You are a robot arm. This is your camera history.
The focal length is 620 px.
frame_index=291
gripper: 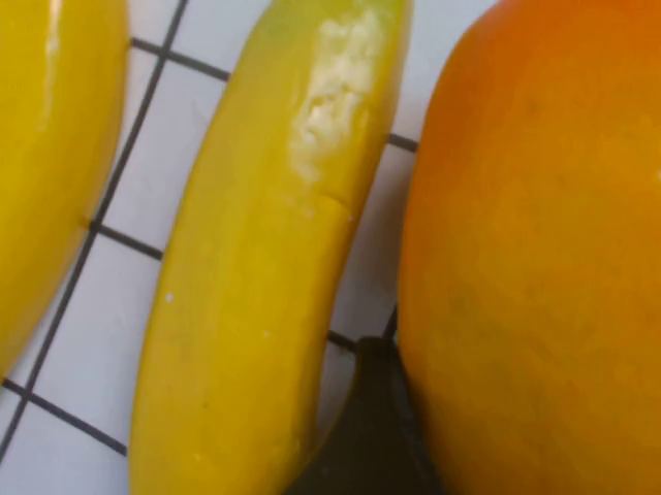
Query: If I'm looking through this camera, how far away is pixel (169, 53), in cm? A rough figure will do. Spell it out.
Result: Sixteen centimetres
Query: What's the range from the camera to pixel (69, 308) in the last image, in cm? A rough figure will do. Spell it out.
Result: Seventeen centimetres
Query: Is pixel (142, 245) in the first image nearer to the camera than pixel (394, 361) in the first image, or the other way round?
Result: Pixel (394, 361) in the first image
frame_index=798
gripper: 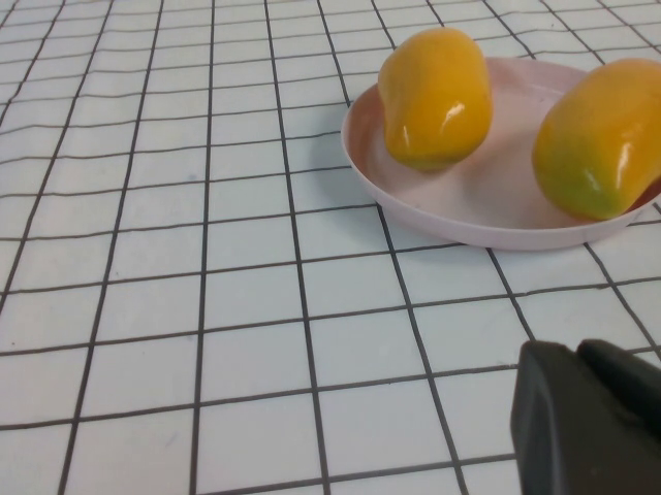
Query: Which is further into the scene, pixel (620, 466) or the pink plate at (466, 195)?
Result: The pink plate at (466, 195)
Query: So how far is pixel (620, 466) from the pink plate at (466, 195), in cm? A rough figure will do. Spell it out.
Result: Twenty-nine centimetres
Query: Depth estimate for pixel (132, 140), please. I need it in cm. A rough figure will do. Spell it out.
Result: Forty-two centimetres
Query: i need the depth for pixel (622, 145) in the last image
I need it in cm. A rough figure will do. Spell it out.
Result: Twenty-eight centimetres
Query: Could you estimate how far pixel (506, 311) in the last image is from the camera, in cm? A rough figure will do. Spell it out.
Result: Twenty-nine centimetres
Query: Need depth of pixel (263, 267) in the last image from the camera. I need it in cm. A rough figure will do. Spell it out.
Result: Thirty-two centimetres
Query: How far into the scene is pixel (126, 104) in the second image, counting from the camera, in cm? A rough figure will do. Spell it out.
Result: Forty-five centimetres
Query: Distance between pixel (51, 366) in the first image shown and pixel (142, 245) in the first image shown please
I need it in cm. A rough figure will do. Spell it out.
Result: Four centimetres
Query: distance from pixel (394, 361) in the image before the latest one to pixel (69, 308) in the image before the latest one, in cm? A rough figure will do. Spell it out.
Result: Ten centimetres
